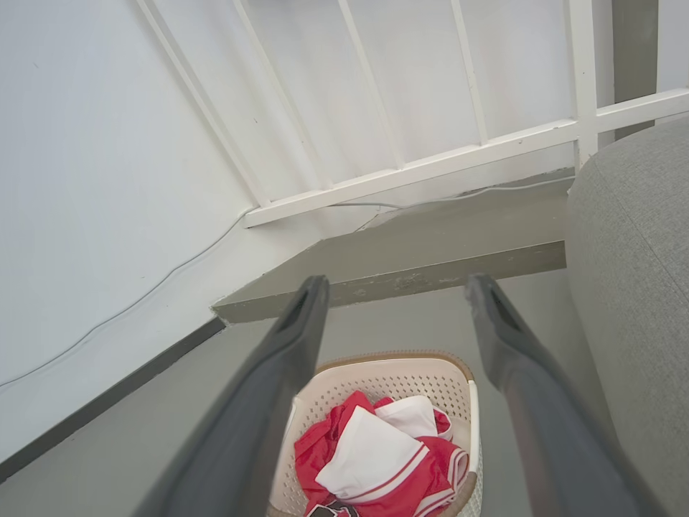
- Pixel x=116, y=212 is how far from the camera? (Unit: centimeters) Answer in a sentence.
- The camera is separated from pixel x=116, y=212 by 88 cm.
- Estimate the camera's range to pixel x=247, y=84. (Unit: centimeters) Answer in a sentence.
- Pixel x=247, y=84 has a depth from the camera of 91 cm.
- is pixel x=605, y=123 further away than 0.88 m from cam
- No
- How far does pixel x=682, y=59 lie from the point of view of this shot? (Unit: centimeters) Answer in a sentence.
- Along the camera's viewing axis, pixel x=682, y=59 is 67 cm out.
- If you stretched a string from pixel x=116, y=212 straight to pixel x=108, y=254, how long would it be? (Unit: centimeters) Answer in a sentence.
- Pixel x=108, y=254 lies at a distance from pixel x=116, y=212 of about 10 cm.
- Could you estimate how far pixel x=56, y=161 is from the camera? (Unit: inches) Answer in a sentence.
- The distance between the lens and pixel x=56, y=161 is 32 in.
